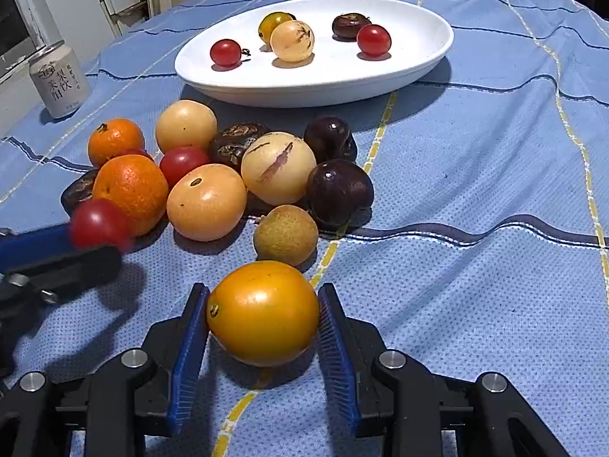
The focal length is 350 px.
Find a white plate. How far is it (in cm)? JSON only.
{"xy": [257, 90], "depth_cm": 21.9}
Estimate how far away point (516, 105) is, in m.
0.200
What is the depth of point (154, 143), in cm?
27.3
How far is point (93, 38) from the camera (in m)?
1.314
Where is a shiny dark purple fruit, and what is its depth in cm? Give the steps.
Pixel: (340, 188)
Opposite edges: (319, 164), (353, 214)
Size in pixels = sqrt((353 - 319)^2 + (214 - 164)^2) = 60 px
Real size: about 2.9 cm
Depth = focal length * real size / size in pixels = 350 * 2.9 / 60 = 16.9 cm
